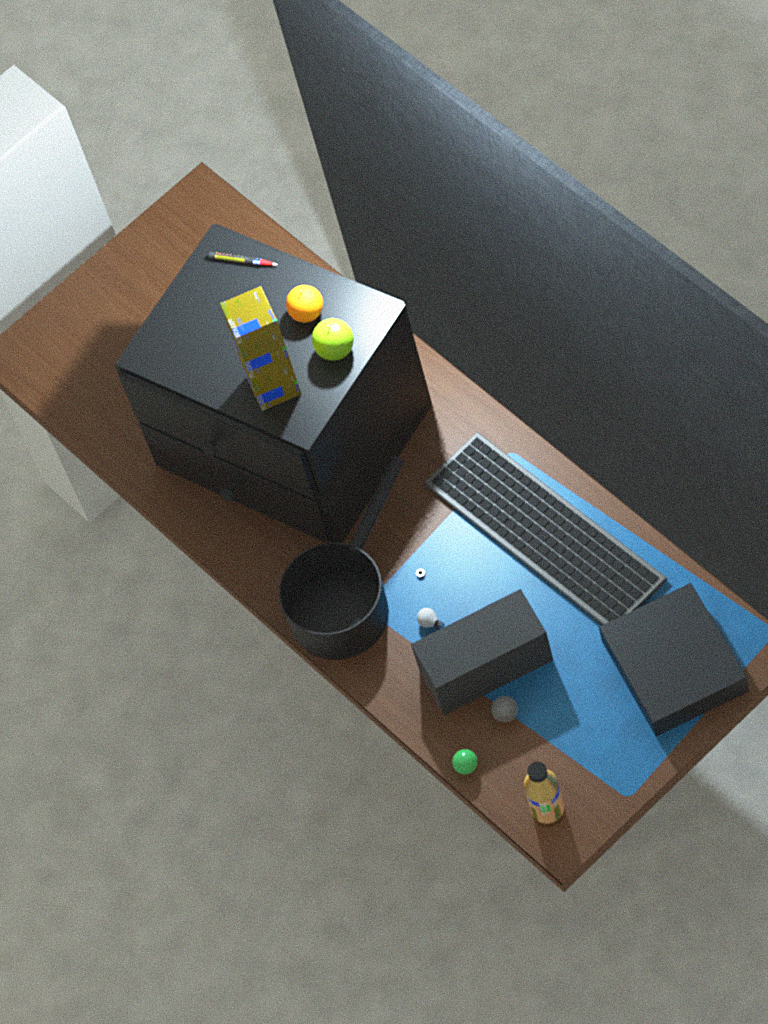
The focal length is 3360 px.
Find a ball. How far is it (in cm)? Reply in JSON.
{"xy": [504, 709], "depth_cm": 535.8}
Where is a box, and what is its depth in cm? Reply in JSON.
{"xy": [261, 348], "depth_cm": 524.7}
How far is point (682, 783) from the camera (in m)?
6.30
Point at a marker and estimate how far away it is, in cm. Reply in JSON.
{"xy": [238, 259], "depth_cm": 552.7}
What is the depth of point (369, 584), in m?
5.55
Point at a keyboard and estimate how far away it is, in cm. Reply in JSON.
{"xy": [544, 531], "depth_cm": 553.5}
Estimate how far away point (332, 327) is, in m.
5.37
